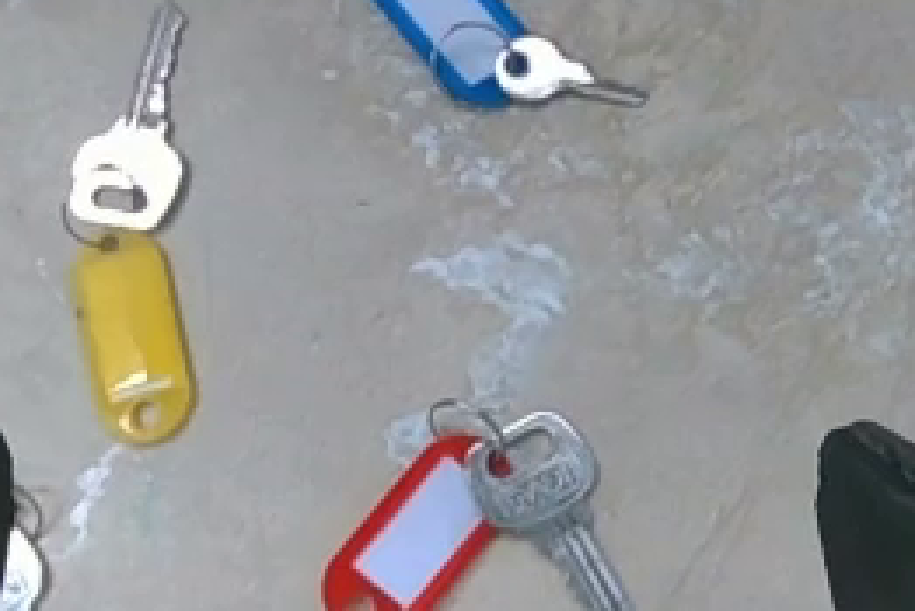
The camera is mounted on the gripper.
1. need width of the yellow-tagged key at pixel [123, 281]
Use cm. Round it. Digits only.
2
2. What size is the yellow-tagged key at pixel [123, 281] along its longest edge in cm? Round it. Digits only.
5
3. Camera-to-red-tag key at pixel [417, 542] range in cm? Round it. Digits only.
28
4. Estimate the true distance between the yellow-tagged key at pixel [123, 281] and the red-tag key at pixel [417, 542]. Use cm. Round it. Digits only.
9
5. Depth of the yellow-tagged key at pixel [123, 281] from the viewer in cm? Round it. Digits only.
30
